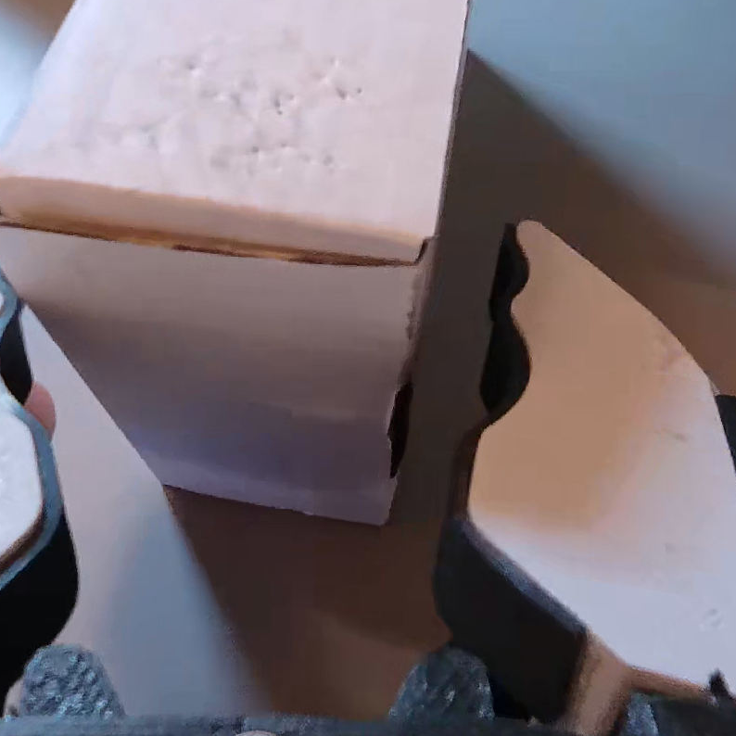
For this image, determine the depth of pixel <374, 678>. 6.3 inches
Pixel <669, 127> — depth? 8.7 inches
how far past pixel <71, 712> is pixel <123, 510>, depth-wise 4.4 inches
Tell me how far into the scene pixel <406, 628> sits, measured from the camera. 6.4 inches
